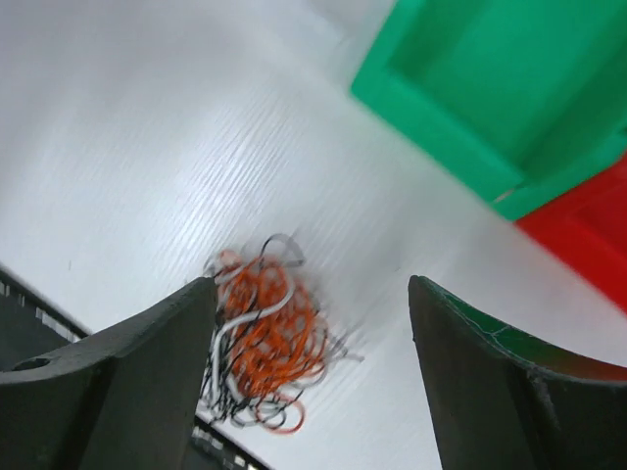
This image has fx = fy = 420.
Q1. Depth-wise, which is further back, the spot at x=572, y=254 or the spot at x=380, y=273?
A1. I think the spot at x=380, y=273.

Q2. Where along the depth axis is the spot at x=54, y=288, counting from the camera? Answer in centimeters.
A2. About 30.6 cm.

Q3. What's the depth of the spot at x=457, y=155 in this frame? Answer in centimeters.
A3. The spot at x=457, y=155 sits about 23.2 cm away.

Q4. Compute the norm of the vector from the spot at x=426, y=309 to the spot at x=572, y=254. Answer in centimeters.
A4. roughly 16.1 cm

Q5. Report the depth value at the spot at x=220, y=198. Answer in centimeters.
A5. 28.5 cm or so.

Q6. The spot at x=426, y=309 vs the spot at x=607, y=250: is the first one nearer the camera? Write 1 for yes and 0 for no.
A6. 1

